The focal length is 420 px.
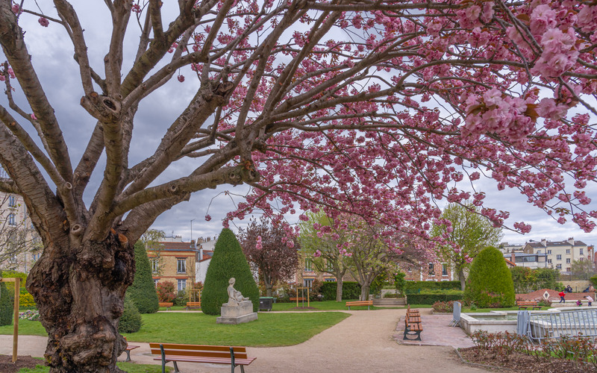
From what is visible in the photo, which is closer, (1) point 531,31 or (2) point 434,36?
(1) point 531,31

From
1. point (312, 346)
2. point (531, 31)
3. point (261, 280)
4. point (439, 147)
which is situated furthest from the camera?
point (261, 280)

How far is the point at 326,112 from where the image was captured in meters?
8.33

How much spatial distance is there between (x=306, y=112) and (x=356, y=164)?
93.0 inches

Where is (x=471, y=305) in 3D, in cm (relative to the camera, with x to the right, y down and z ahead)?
(733, 505, 1792)

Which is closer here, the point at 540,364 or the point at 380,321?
the point at 540,364

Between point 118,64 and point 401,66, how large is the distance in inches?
154

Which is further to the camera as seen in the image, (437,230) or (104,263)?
(437,230)

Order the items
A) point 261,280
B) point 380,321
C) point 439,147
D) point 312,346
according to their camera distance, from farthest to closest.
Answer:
point 261,280
point 380,321
point 312,346
point 439,147

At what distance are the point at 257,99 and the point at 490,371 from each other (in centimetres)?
673

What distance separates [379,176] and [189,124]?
13.7ft

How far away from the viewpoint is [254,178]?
14.6ft

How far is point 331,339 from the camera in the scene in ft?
40.2

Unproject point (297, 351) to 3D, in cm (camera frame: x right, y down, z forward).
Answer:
(-3, 402, 1027)

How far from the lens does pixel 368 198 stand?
8805 millimetres

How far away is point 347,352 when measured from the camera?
33.3 feet

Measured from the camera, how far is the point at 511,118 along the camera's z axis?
8.11ft

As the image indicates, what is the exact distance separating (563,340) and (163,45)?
8.29 metres

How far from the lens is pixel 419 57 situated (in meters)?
6.17

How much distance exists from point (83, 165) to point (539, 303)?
928 inches

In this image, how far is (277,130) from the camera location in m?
6.42

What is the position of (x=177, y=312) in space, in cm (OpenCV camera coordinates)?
(-607, 629, 2116)

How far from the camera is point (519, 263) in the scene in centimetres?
7831
